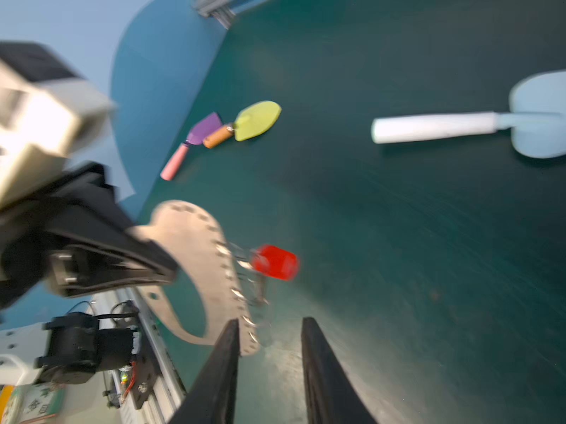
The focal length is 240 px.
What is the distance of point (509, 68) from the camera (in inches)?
9.23

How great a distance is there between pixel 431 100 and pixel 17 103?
341 millimetres

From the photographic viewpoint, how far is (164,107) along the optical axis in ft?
2.069

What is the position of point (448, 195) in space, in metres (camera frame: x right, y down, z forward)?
(0.157, -0.016, 0.237)

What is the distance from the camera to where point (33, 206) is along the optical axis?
128 millimetres

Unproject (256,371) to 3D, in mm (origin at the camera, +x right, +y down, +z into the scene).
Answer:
(-34, 182, 305)

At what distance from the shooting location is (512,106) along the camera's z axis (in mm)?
219

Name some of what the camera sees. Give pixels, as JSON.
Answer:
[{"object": "red tag", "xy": [275, 262]}, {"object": "keyring", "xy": [194, 249]}]

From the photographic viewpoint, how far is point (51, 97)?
0.312 feet

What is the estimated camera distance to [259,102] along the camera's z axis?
1.510 ft

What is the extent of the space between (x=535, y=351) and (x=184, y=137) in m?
0.685

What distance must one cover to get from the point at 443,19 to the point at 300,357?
40.9cm

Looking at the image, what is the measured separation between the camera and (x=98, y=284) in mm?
161

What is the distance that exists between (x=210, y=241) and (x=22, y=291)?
11.7cm

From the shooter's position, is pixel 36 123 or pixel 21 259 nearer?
pixel 36 123

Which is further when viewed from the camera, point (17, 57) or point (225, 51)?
point (225, 51)

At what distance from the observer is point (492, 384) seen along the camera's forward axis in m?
0.192

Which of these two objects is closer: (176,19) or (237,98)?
(237,98)
